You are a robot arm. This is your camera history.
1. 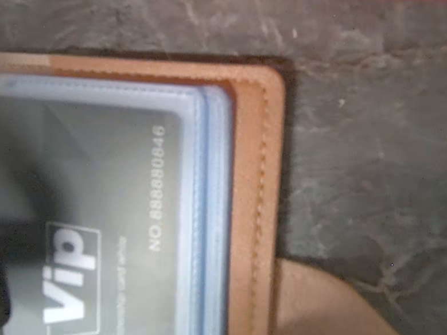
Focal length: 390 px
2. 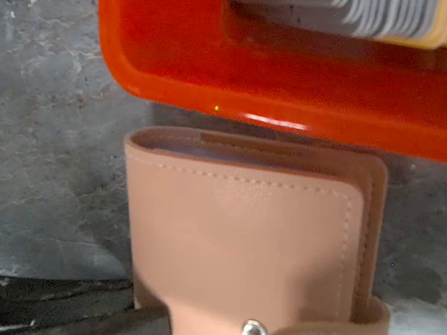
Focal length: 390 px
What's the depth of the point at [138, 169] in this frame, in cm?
11.6
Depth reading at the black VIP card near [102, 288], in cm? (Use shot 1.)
9.7
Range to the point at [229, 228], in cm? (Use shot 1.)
8.9
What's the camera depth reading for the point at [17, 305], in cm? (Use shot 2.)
12.3
